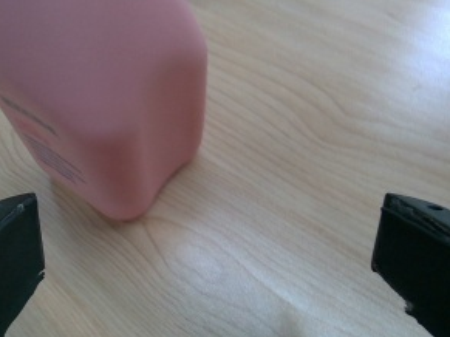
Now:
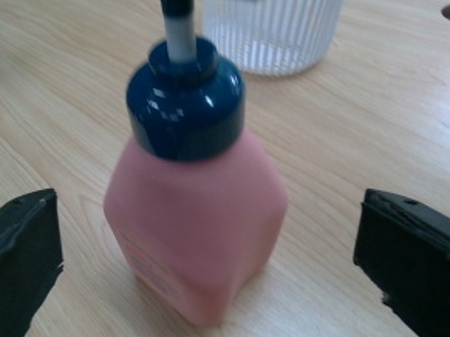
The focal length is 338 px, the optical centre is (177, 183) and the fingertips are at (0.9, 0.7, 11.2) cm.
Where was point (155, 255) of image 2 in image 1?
[37, 110]
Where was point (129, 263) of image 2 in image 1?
[37, 162]
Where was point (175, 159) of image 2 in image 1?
out of view
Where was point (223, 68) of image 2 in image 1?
out of view
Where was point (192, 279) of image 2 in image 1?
[82, 131]
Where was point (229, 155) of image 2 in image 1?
out of view
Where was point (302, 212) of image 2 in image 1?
[239, 104]
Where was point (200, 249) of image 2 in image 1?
[84, 85]
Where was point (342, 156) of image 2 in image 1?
[284, 49]
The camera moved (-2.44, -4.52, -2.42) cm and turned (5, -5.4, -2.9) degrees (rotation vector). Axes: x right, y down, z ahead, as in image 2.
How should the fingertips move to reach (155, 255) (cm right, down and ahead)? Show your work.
Match in image 1: (37, 110)
Lens distortion: small
Corrected for the turn = (37, 110) rotated by (-5, 5.4, 2.9) degrees = (78, 136)
Parallax in y = 136 - 255 = -119 px
Pixels from centre = 136 - 183 = -47 px
Depth = (focal length * move down - pixels from centre * move ahead) / parallax = (338 * (-4.52) - (-47) * (-2.42)) / (-119) = (-1527.76 - 113.74) / (-119) = -1641.5 / (-119) = 13.8 cm
Right of the camera = (x - centre x) * depth / focal length = (155 - 177) * 13.8 / 338 = -0.9 cm
Down from the camera = (y - centre y) * depth / focal length = (255 - 183) * 13.8 / 338 = 2.9 cm
From the fingertips = (right, down, depth) - fingertips = (-0.9, 2.9, 13.8) - (0.9, 0.7, 11.2) = (-1.8, 2.2, 2.6) cm
Between the fingers? no
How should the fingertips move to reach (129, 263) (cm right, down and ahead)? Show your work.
Match in image 1: (37, 162)
Lens distortion: small
Corrected for the turn = (37, 162) rotated by (-5, 5.4, 2.9) degrees = (74, 186)
Parallax in y = 186 - 263 = -77 px
Pixels from centre = 186 - 183 = 3 px
Depth = (focal length * move down - pixels from centre * move ahead) / parallax = (338 * (-4.52) - 3 * (-2.42)) / (-77) = (-1527.76 - (-7.26)) / (-77) = -1520.5 / (-77) = 19.7 cm
Right of the camera = (x - centre x) * depth / focal length = (129 - 177) * 19.7 / 338 = -2.8 cm
Down from the camera = (y - centre y) * depth / focal length = (263 - 183) * 19.7 / 338 = 4.7 cm
From the fingertips = (right, down, depth) - fingertips = (-2.8, 4.7, 19.7) - (0.9, 0.7, 11.2) = (-3.7, 4.0, 8.5) cm
Between the fingers? no
